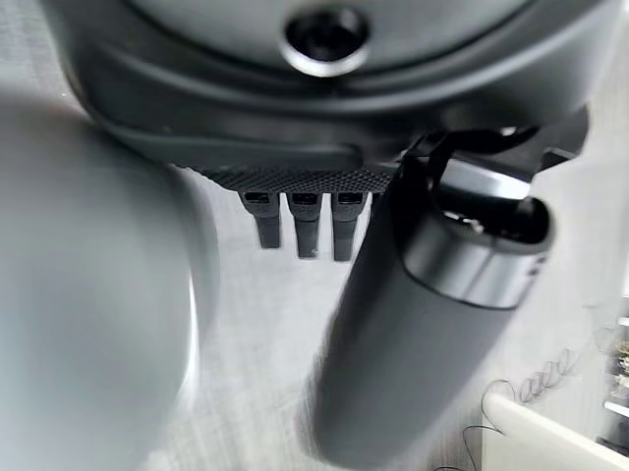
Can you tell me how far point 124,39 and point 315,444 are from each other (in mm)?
119

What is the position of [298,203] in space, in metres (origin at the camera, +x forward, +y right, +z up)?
(0.127, -0.013, 0.019)

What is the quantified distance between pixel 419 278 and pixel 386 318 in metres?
0.01

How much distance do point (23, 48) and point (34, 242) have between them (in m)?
0.56

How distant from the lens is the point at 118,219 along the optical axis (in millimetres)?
105

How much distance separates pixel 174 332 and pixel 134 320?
0.93 inches

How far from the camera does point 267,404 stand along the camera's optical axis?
29.76 inches

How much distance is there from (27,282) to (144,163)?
5.0 centimetres

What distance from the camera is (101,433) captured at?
11.3 cm

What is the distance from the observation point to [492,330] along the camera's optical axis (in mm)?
65

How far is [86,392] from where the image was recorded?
0.11 m

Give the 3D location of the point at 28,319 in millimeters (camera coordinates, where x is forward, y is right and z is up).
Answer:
(90, -92, -22)

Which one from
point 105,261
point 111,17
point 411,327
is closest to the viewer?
point 111,17

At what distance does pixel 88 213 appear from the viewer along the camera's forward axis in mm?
102

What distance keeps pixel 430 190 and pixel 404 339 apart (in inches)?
1.34

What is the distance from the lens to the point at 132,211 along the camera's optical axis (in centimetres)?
10.7

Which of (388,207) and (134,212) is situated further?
(134,212)

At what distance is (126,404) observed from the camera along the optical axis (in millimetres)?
120

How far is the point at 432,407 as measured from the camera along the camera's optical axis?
0.257 ft

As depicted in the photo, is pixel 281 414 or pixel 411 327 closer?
pixel 411 327

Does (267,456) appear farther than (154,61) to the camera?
Yes

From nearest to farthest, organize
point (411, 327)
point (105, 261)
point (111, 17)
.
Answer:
point (111, 17), point (411, 327), point (105, 261)

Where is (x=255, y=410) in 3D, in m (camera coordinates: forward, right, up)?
(0.739, -0.183, -0.406)
